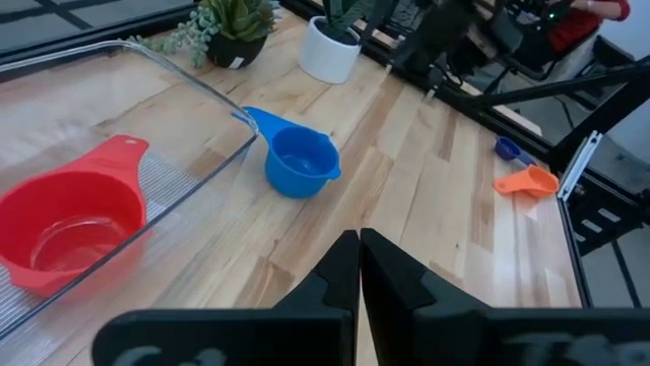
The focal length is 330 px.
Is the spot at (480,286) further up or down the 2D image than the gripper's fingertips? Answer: The spot at (480,286) is further down in the 2D image.
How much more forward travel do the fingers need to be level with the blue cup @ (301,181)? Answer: Close to 0.234 meters.
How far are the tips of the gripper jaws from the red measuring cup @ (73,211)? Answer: About 0.258 meters.
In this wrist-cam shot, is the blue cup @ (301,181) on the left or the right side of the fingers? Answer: Confirmed: left.
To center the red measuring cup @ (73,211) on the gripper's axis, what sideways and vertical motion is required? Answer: Go 0.212 meters to the left and 0.051 meters down.
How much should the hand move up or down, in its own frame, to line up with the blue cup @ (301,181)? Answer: The TCP, moving up or down in the gripper frame to center on the blue cup @ (301,181), needs to go 0.059 meters down.
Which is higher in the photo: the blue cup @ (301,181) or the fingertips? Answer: In the photo, the blue cup @ (301,181) appears higher than the fingertips.
